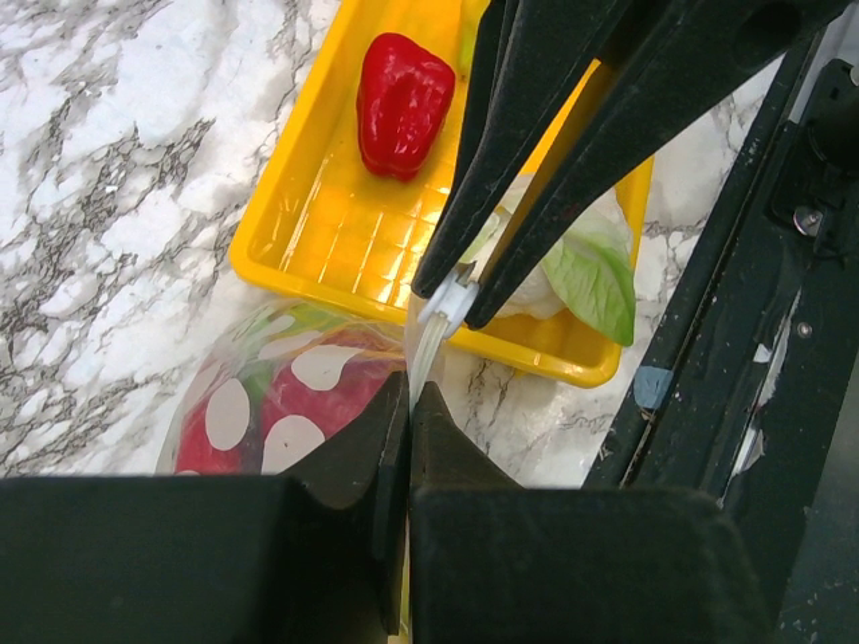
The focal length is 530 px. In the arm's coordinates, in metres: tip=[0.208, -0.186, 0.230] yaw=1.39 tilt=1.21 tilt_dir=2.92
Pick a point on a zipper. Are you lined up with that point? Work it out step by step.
Zipper: pixel (432, 322)
Where the gripper would land, going straight down: (410, 394)
Gap right in the image ≈ 0.003 m
Gap up in the image ≈ 0.011 m
Image right, in the arm's axes = (cos(yaw), sin(yaw)) = (cos(1.39), sin(1.39)) = (0.180, 0.984)
Image up, in the arm's axes = (-sin(yaw), cos(yaw)) = (-0.984, 0.180)
Move = gap right × image right + gap up × image up = 0.003 × (0.180, 0.984) + 0.011 × (-0.984, 0.180) = (-0.010, 0.005) m
Goal = tip + move = (0.208, -0.186) + (-0.010, 0.005) = (0.198, -0.181) m
Distance to move = √((-0.010)² + 0.005²) = 0.011 m
Lined up (within 0.02 m)? 0.011 < 0.02, so yes
